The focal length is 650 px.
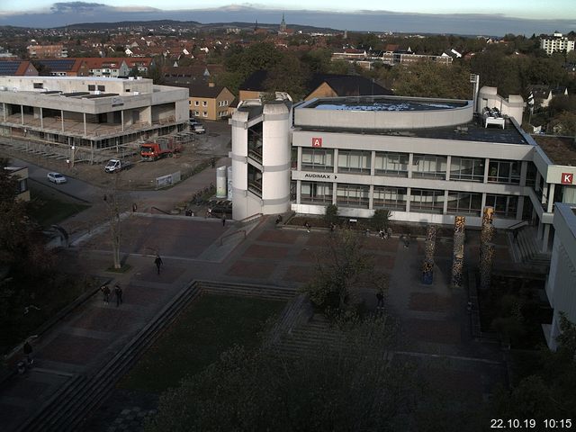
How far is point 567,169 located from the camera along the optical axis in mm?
32938

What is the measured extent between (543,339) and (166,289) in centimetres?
1679

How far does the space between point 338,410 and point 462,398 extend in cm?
897

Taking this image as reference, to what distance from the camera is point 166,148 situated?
65.2 m

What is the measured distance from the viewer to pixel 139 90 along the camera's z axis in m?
76.0

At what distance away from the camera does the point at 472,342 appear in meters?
26.0

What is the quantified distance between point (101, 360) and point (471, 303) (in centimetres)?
1606

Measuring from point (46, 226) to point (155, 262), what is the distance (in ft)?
38.2

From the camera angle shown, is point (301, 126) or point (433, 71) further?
point (433, 71)

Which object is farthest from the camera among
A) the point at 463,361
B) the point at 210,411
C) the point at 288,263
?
the point at 288,263

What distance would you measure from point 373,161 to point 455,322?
16.6m

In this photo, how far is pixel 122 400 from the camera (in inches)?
872

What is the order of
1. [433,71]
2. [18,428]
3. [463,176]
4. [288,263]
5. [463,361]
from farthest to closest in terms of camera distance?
[433,71], [463,176], [288,263], [463,361], [18,428]

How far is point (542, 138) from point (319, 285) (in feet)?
81.4

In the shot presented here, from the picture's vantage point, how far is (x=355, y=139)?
138 feet

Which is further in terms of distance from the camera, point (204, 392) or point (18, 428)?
point (18, 428)

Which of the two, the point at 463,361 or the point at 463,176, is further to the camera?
the point at 463,176

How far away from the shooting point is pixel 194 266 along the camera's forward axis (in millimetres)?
34000

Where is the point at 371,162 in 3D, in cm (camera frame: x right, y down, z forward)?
(547, -352, 4241)

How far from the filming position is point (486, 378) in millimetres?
23250

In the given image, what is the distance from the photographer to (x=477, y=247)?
3791 cm

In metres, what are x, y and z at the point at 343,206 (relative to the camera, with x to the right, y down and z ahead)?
(3.75, -0.64, 43.72)

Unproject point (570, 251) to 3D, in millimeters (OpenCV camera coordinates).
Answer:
(9585, 1208, 21922)
